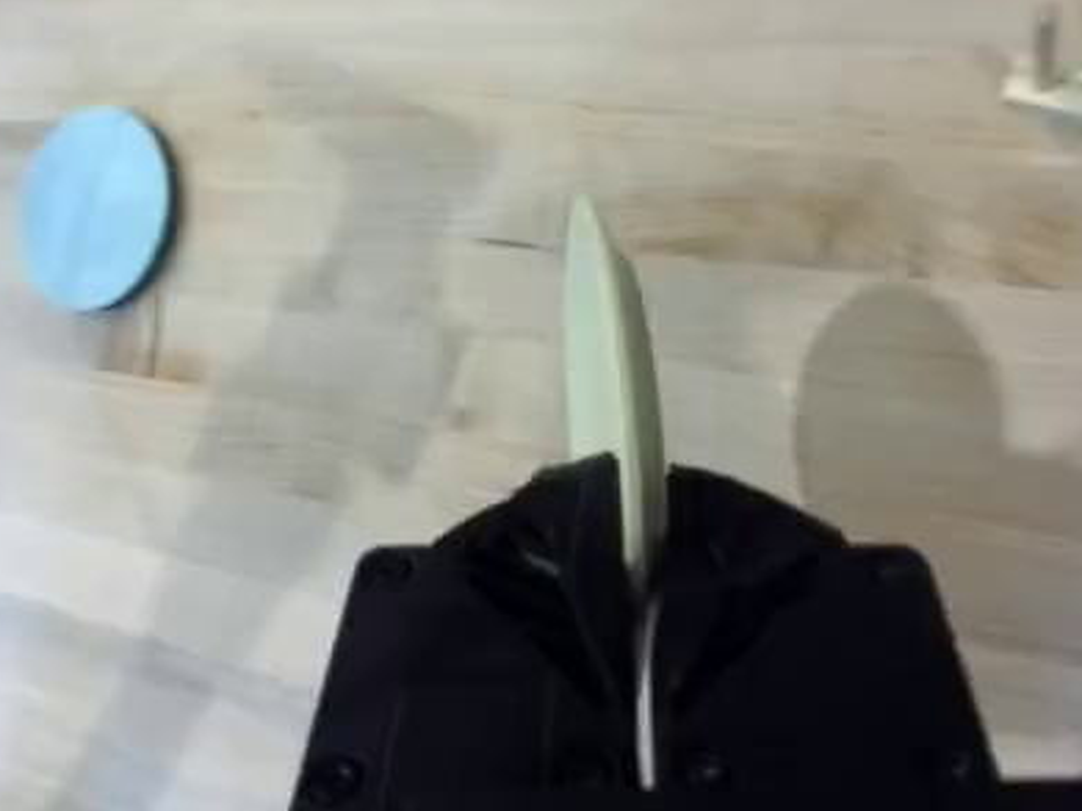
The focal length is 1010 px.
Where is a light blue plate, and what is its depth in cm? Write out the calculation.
Position in the image: (101, 167)
Opposite edges: (96, 109), (96, 308)
Span in pixels = 308 - 109 = 199 px
Real span ≈ 11.4 cm
Depth = focal length · real span / span in pixels = 1010 · 11.4 / 199 = 57.9 cm
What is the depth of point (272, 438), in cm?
51.7
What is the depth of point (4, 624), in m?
0.59
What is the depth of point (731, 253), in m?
0.43
